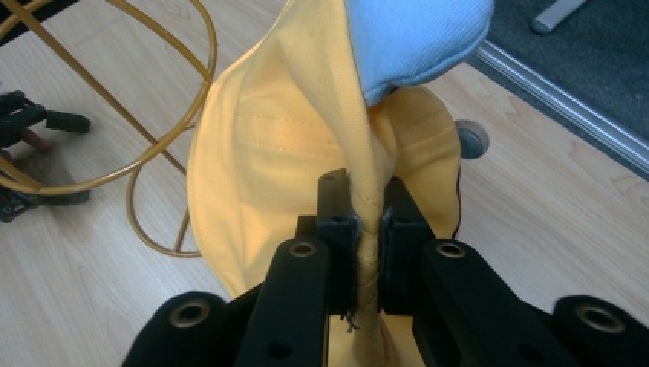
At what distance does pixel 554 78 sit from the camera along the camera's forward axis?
3.509 feet

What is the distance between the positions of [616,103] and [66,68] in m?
1.380

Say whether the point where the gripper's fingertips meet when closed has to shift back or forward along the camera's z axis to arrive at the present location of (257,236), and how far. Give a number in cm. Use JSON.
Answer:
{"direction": "forward", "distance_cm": 3.9}

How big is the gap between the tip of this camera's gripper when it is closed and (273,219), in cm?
4.5

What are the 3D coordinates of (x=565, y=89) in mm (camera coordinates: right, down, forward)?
(769, -299, 1051)

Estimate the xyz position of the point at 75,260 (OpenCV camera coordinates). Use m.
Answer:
(-0.257, 0.080, 0.341)

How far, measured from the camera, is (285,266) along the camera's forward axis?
0.218ft

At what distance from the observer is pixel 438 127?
0.135 metres

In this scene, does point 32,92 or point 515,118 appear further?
point 32,92

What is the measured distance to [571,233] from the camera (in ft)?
1.045

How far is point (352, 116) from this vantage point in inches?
3.26

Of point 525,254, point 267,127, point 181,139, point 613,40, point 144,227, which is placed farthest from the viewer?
point 613,40

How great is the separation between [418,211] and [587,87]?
51.12 inches

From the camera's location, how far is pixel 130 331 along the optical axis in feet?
1.029

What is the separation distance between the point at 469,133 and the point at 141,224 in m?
0.378

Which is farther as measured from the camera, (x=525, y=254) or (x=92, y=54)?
(x=92, y=54)

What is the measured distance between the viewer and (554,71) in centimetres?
108.1

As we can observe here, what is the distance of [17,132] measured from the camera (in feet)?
1.143

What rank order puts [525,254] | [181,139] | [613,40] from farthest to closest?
[613,40] > [181,139] > [525,254]

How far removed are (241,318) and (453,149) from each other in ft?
0.363

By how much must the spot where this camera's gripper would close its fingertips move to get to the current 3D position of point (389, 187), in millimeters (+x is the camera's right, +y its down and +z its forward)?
(10, -5, -15)

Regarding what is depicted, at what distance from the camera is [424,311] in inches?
2.94

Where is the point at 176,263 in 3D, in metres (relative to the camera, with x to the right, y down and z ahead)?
(-0.149, 0.082, 0.336)

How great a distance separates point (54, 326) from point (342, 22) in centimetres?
39.4

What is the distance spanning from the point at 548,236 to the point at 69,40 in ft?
2.119

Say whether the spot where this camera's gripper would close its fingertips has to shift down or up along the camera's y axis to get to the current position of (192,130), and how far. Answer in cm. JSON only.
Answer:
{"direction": "up", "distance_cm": 6.9}
